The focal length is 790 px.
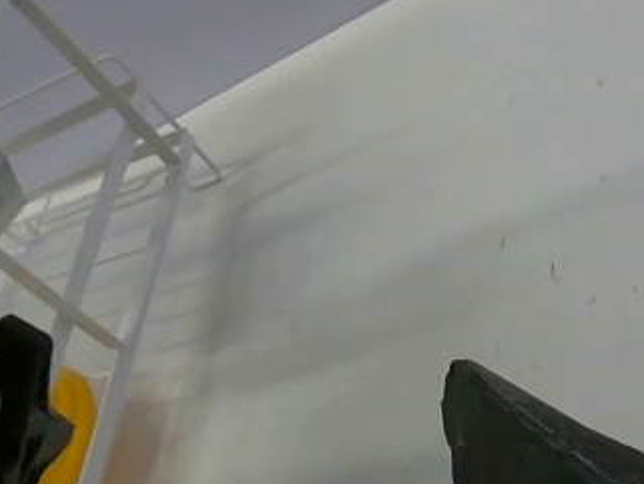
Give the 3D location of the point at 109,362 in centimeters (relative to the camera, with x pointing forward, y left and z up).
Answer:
(58.0, 16.1, -9.1)

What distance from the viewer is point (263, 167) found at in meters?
0.626

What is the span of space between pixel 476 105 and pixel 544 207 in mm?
111

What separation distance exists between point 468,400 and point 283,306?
0.388 metres

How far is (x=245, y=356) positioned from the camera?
0.510m

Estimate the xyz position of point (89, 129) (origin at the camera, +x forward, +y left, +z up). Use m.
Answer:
(0.757, 0.227, 0.109)

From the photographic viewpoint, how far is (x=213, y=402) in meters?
0.501

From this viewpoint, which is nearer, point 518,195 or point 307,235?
point 518,195

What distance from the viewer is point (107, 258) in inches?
26.31

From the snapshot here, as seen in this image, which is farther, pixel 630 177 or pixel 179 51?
pixel 179 51

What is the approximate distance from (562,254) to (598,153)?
0.068 m

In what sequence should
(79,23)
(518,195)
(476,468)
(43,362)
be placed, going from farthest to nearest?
(79,23) → (518,195) → (43,362) → (476,468)

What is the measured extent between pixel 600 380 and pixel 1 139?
0.609 metres

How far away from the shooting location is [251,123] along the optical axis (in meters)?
0.674

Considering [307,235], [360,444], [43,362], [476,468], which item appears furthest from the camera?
[307,235]

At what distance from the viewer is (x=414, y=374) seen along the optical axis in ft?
1.422

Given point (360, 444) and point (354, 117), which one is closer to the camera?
point (360, 444)

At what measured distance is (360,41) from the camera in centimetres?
65.9

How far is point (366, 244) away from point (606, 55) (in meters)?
0.185

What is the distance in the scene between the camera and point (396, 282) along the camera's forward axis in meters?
0.481

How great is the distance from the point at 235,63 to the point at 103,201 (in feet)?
0.821

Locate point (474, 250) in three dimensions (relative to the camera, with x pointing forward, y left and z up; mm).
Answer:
(466, -87, -5)

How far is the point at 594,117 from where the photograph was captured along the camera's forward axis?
0.480m
